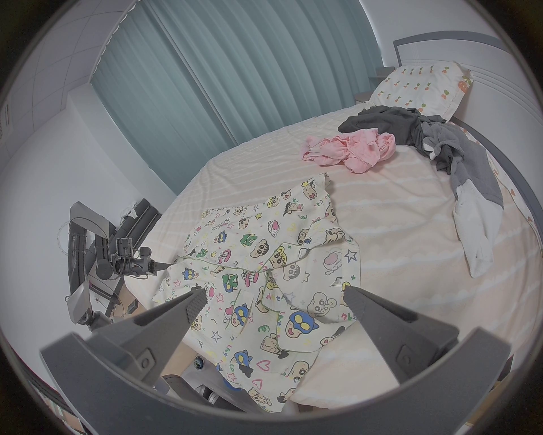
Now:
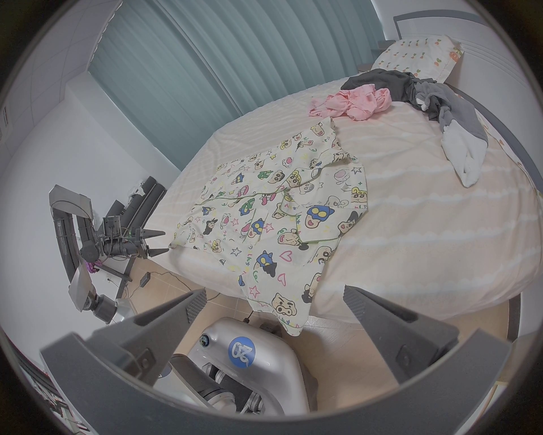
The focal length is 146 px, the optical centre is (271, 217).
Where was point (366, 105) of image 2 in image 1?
[367, 156]
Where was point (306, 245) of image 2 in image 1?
[286, 352]
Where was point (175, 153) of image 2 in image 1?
[170, 177]
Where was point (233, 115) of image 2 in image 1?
[227, 143]
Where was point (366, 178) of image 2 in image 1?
[361, 268]
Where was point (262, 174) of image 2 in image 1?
[245, 239]
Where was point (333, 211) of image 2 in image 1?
[317, 325]
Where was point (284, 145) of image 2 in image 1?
[272, 203]
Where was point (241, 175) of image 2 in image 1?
[224, 233]
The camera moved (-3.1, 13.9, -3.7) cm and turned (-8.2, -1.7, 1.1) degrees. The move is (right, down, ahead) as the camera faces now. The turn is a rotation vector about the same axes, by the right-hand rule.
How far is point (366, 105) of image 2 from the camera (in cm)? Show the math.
Same point in image 1: (367, 156)
Lens distortion: too large to triangulate
Estimated depth ≈ 34.9 cm
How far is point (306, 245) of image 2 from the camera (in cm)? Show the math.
Same point in image 1: (286, 352)
Lens distortion: too large to triangulate
Estimated depth ≈ 25.5 cm
